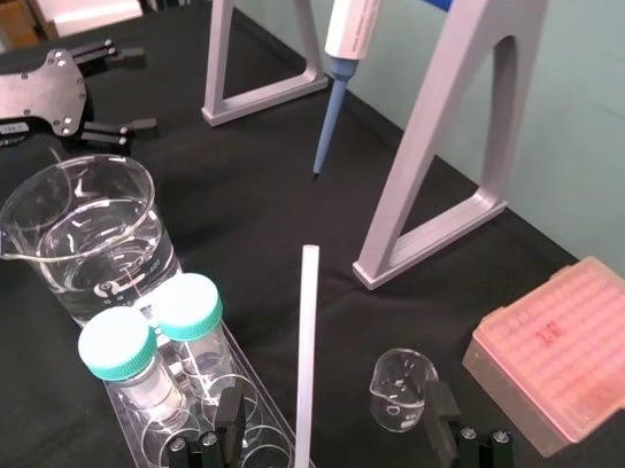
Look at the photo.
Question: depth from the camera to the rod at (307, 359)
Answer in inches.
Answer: 7.7 inches

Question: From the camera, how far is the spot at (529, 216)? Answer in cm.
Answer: 77.4 centimetres

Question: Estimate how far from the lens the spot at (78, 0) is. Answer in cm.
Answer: 143.3 centimetres

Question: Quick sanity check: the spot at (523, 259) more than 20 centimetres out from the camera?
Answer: yes

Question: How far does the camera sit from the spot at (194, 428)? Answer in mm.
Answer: 279 millimetres

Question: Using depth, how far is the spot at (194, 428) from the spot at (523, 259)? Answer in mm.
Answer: 299 millimetres

